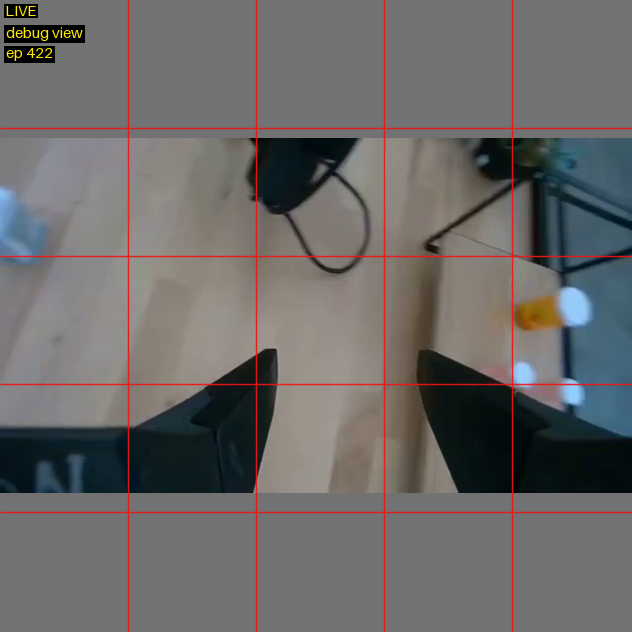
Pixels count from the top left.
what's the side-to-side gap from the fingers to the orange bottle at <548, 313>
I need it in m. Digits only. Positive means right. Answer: 0.271
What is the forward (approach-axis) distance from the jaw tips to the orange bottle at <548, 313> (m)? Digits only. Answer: 0.269
